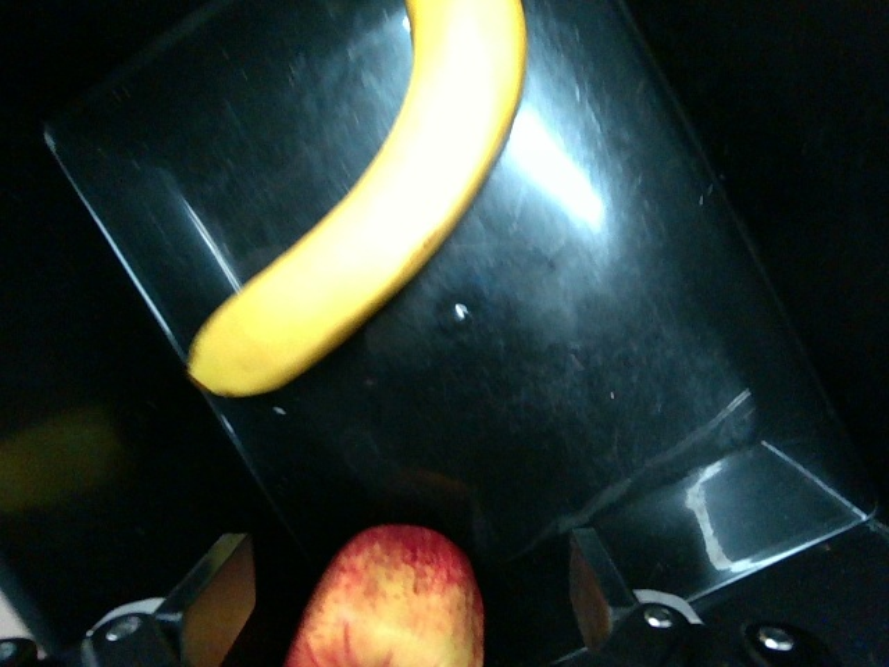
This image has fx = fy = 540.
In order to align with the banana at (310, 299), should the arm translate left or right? Left, judging by the image.
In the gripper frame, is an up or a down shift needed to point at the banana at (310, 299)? For pointing at the banana at (310, 299), the required vertical shift in the end effector's frame is up.
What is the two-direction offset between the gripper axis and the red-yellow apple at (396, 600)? The gripper should go 0.7 centimetres to the left and 2.7 centimetres down.
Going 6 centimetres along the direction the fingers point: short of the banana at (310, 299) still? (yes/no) No
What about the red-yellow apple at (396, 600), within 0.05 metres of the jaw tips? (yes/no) Yes
